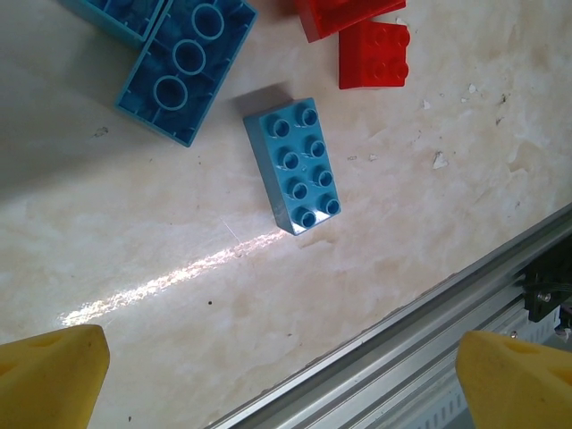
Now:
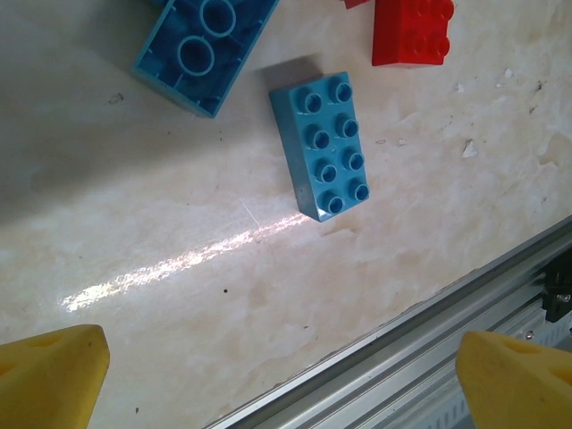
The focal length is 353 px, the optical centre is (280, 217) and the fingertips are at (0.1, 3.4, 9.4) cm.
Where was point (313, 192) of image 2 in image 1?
[287, 208]
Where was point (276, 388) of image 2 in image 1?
[265, 394]
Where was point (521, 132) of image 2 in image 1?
[489, 142]
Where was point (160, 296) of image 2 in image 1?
[148, 309]
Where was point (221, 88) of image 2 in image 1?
[195, 119]
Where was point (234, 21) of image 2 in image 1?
[204, 61]
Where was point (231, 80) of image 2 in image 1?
[203, 112]
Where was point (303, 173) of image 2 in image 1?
[277, 191]
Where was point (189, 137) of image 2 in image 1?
[170, 162]
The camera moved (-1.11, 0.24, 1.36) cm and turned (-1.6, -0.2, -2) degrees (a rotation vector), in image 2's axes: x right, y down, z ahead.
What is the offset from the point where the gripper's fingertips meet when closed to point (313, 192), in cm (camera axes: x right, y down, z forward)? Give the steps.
In image 1: (287, 208)
Lens distortion: small
Without the rotation = (287, 208) rotated by (1.6, 0.2, 2) degrees = (289, 198)
Disparity in x = 289 − 313 = -24 px
Pixels from centre = 289 − 280 = 9 px
Depth = (focal length × move right − pixels from centre × move ahead) / disparity = (353 × (-1.11) − 9 × 1.36) / (-24) = (-391.83 − 12.24) / (-24) = -404.07 / (-24) = 16.8 cm
Right of the camera = (x − centre x) × depth / focal length = (313 − 280) × 16.8 / 353 = 1.6 cm
Down from the camera = (y − centre y) × depth / focal length = (192 − 217) × 16.8 / 353 = -1.2 cm
Offset = (right, down, depth) − fingertips = (1.6, -1.2, 16.8) − (0.1, 3.4, 9.4) = (1.5, -4.6, 7.4) cm
Would closing now pinch that exact spot? no
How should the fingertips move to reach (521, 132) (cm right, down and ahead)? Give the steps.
In image 1: (489, 142)
Lens distortion: small
Without the rotation = (489, 142) rotated by (1.6, 0.2, 2) degrees = (495, 139)
Disparity in x = 495 − 521 = -26 px
Pixels from centre = 495 − 280 = 215 px
Depth = (focal length × move right − pixels from centre × move ahead) / disparity = (353 × (-1.11) − 215 × 1.36) / (-26) = (-391.83 − 292.4) / (-26) = -684.23 / (-26) = 26.3 cm
Right of the camera ≈ 18.3 cm
Down from the camera ≈ -6.4 cm
Offset = (right, down, depth) − fingertips = (18.3, -6.4, 26.3) − (0.1, 3.4, 9.4) = (18.2, -9.8, 16.9) cm
Would closing now pinch that exact spot? no
